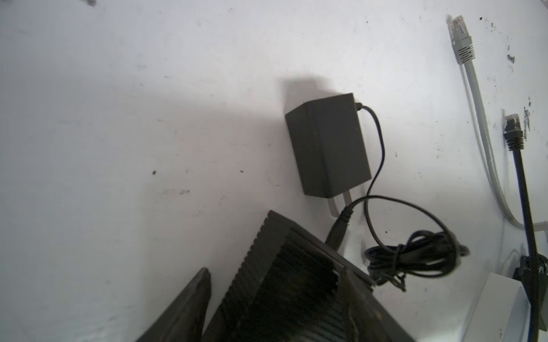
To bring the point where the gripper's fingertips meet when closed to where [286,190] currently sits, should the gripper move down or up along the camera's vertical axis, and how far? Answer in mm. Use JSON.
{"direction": "up", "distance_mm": 38}

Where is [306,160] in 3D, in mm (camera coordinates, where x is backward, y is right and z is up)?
(-109, 19, 3)

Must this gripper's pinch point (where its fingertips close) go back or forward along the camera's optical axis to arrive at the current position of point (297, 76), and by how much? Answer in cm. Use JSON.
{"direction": "forward", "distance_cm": 2.8}

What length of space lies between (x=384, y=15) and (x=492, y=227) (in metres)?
0.254

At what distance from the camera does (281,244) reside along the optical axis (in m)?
0.089

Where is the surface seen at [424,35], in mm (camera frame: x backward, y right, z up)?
(-184, 145, 117)

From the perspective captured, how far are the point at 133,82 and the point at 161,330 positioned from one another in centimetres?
9.3

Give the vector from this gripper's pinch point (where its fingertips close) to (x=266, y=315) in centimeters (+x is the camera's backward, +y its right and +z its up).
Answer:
(1.0, -0.2, -1.0)

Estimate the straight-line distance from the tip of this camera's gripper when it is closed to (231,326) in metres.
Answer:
0.024

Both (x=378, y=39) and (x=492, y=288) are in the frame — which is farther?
(x=492, y=288)

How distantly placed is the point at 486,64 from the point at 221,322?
1.220ft

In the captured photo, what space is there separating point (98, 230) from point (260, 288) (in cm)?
7.3

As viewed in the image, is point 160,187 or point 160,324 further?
point 160,187

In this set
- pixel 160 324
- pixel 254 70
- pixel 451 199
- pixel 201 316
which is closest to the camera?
pixel 160 324

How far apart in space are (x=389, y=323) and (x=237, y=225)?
7.3 cm

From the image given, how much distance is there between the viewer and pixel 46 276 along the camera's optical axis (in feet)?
0.244

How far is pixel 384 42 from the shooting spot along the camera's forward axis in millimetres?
158

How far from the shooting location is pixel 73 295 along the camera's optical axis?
77 mm

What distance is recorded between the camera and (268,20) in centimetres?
11.5

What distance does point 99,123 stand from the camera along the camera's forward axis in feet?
0.268

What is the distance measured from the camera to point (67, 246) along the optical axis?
0.252 feet

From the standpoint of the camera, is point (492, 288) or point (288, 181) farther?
point (492, 288)

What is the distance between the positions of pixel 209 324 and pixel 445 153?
9.37 inches

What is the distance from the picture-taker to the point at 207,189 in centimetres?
9.9

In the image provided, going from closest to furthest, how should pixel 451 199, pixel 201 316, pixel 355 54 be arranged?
pixel 201 316
pixel 355 54
pixel 451 199

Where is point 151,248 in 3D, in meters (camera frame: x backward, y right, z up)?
(-0.089, -0.056, -0.035)

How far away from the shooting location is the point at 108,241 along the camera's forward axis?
0.082 m
